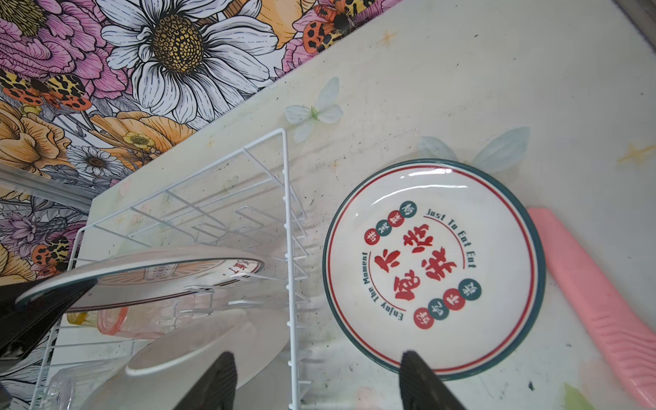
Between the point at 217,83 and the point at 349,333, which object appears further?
the point at 217,83

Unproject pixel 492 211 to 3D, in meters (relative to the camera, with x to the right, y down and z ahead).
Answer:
(0.151, 0.006, 0.242)

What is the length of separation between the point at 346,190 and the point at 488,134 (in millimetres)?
164

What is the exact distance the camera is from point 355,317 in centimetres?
26.3

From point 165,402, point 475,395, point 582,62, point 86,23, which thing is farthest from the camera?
point 86,23

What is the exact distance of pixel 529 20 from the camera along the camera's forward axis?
30.4 centimetres

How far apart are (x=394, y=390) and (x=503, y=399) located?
3.46 inches

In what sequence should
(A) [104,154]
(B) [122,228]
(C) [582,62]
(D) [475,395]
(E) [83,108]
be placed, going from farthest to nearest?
1. (A) [104,154]
2. (B) [122,228]
3. (E) [83,108]
4. (C) [582,62]
5. (D) [475,395]

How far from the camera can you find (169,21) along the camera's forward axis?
40.7 cm

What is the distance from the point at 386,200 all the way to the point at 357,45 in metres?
0.26

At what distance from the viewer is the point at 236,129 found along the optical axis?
1.645ft

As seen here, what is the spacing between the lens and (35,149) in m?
0.59

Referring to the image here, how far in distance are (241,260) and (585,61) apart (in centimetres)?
37.2

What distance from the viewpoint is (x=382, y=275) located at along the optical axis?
0.899 feet

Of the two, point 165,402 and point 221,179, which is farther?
point 221,179

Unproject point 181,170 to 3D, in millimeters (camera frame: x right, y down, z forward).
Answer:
(-324, -69, 552)

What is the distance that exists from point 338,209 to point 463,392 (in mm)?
200

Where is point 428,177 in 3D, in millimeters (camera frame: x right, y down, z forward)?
(106, -26, 279)

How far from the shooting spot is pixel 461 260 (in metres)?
0.25

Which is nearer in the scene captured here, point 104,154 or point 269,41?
point 269,41

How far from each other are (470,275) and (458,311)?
3.4 cm

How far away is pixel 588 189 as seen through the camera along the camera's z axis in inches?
9.03

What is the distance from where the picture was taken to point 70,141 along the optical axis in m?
0.59
